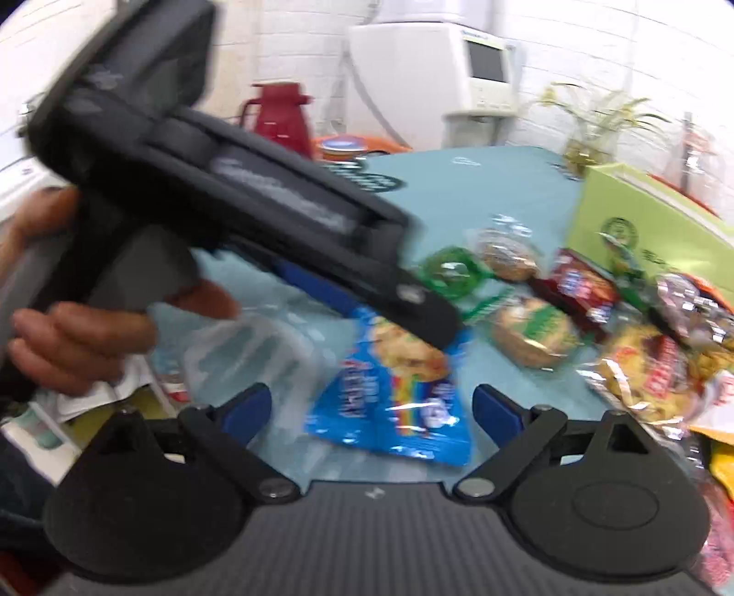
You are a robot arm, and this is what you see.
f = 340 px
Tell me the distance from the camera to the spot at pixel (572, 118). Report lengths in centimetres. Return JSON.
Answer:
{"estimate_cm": 65.4}
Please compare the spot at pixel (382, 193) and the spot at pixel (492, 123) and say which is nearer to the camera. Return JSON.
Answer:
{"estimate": "spot at pixel (382, 193)"}
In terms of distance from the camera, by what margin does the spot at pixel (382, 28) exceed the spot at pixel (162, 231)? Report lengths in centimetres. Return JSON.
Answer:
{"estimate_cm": 58.1}
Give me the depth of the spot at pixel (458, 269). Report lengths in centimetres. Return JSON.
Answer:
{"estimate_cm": 21.6}
